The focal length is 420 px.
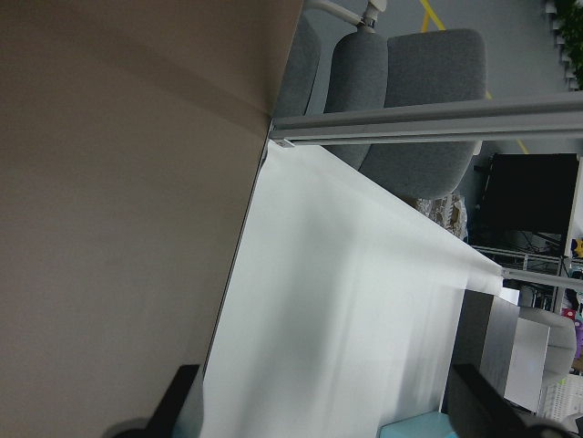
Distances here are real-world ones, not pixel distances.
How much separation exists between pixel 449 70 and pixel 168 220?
2.532 feet

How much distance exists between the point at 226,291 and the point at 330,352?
0.259 metres

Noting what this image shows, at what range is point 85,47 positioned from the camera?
0.402 metres

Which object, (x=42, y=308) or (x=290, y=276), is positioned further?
(x=290, y=276)

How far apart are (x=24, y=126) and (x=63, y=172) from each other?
0.168 ft

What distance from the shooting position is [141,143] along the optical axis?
449mm

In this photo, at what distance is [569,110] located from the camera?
339mm

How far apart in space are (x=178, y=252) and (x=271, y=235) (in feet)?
0.476

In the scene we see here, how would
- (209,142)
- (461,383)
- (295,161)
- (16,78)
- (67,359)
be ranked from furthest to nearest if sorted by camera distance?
(295,161) > (209,142) > (67,359) > (16,78) > (461,383)

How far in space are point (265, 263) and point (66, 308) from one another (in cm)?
25.7

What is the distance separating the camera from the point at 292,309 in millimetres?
640

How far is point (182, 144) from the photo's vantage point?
18.95 inches

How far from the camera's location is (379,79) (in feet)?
3.402

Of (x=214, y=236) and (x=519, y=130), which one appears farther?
(x=214, y=236)

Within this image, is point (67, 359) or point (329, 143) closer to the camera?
point (67, 359)

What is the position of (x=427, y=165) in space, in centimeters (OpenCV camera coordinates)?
(29.8, -11.4, 92.9)

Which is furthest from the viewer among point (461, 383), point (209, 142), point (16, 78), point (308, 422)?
point (308, 422)

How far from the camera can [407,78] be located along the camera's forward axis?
101.5cm

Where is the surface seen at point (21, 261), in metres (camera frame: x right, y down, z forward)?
(-0.247, 0.040, 0.383)

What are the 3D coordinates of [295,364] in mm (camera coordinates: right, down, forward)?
(4, 228, 655)

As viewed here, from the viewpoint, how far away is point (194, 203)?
1.642 ft

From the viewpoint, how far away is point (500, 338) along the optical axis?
111.9cm

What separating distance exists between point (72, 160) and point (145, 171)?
0.240ft
